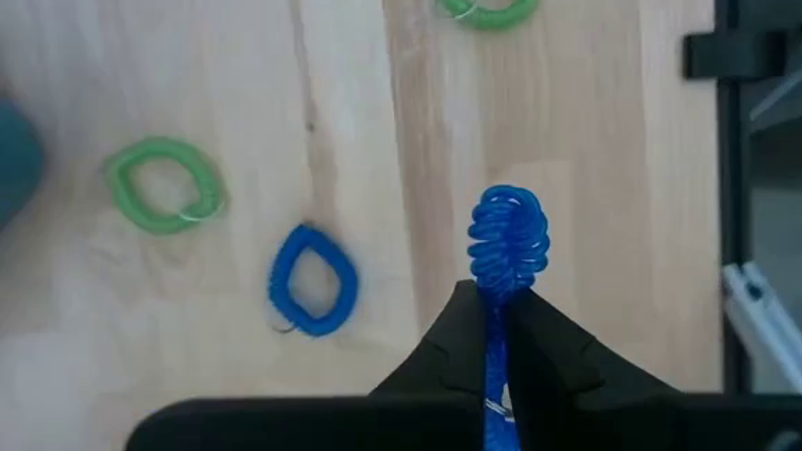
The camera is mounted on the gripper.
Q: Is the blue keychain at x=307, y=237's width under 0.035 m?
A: nope
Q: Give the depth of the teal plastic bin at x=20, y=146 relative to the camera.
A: 0.210 m
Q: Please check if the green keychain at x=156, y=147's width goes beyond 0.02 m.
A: yep
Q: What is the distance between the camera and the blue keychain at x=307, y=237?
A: 0.238 m
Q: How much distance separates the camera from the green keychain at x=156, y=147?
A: 0.229 m
